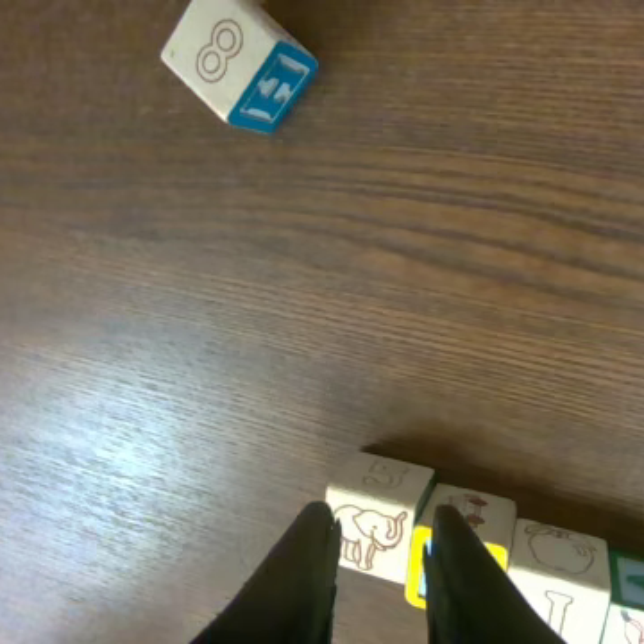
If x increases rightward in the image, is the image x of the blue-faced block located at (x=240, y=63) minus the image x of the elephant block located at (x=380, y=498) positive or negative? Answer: Negative.
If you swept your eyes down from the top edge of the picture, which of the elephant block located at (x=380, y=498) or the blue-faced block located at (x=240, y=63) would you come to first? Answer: The blue-faced block.
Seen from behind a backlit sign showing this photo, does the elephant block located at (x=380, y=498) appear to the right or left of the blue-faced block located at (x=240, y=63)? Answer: Left.
